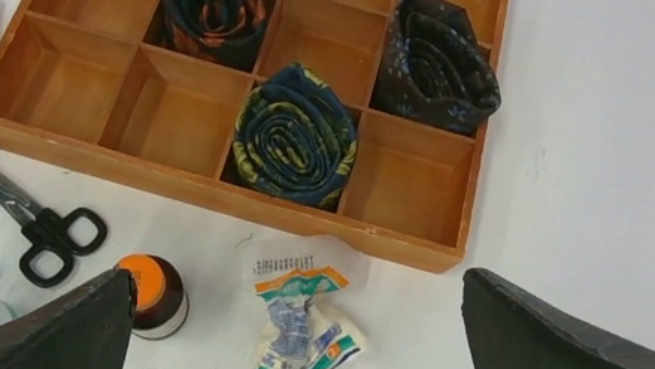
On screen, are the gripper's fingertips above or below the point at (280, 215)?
below

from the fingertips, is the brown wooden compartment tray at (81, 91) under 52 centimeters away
yes

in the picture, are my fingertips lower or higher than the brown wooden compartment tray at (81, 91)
lower

